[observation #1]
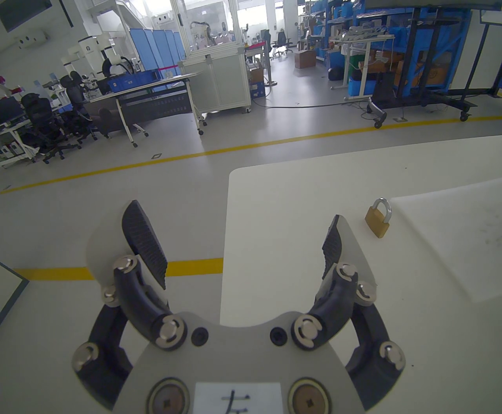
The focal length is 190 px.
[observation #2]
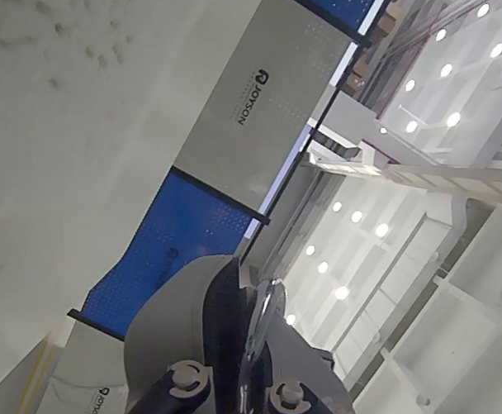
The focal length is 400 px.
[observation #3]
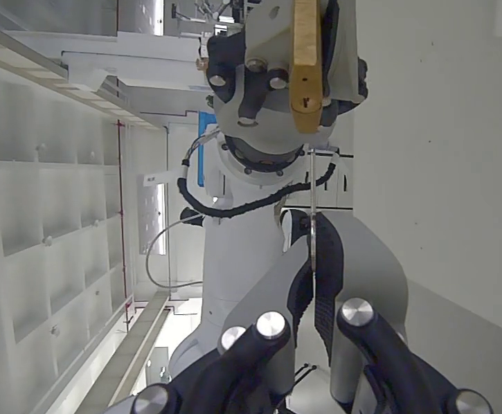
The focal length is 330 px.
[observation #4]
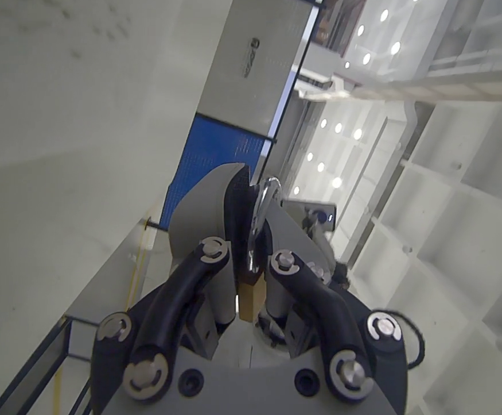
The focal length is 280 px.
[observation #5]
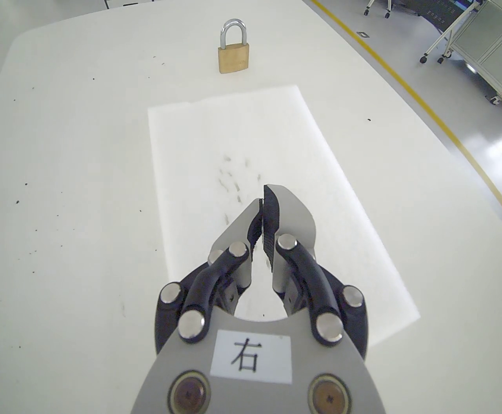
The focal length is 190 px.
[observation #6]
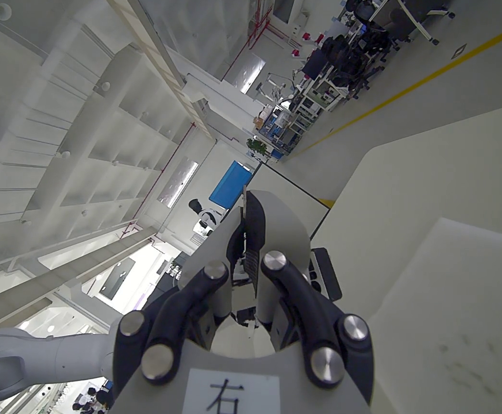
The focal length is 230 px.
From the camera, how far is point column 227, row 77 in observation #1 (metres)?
It's roughly 2.73 meters from the lens.
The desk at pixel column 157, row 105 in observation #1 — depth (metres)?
That's 2.60 meters.
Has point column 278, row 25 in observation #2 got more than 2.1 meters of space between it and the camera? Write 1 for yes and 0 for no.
1
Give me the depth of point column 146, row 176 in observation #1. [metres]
Its depth is about 2.08 meters.
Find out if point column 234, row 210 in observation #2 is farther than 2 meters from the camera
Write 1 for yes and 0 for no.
1
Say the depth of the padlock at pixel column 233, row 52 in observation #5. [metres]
0.26 meters, roughly.
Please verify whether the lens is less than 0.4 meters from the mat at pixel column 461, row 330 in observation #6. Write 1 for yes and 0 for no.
1
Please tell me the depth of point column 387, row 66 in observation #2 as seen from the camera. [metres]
Depth: 7.81 meters.
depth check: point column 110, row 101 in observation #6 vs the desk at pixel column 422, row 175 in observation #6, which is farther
My answer is point column 110, row 101 in observation #6.
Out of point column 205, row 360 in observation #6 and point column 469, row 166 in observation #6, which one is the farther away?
Farther: point column 469, row 166 in observation #6
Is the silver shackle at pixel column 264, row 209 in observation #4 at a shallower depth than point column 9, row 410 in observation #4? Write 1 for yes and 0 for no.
1
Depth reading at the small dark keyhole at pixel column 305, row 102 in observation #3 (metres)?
I'd say 0.12 meters.
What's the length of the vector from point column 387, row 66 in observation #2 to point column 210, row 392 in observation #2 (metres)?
My estimate is 8.50 meters.
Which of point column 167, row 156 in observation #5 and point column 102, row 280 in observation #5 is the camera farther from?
It's point column 167, row 156 in observation #5.
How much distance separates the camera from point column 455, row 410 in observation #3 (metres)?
0.06 meters, roughly.
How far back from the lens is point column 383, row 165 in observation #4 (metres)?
6.01 meters.
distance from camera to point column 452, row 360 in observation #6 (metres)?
The camera is 0.20 meters from point column 452, row 360 in observation #6.
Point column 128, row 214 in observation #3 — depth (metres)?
Roughly 6.22 meters.
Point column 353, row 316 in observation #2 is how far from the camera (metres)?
Somewhere near 6.89 meters.
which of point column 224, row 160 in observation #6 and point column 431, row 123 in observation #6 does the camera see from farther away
Point column 224, row 160 in observation #6 is farther.
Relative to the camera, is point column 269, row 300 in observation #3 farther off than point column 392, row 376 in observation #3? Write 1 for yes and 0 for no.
1
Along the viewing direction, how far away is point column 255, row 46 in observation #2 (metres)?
Looks like 2.75 meters.
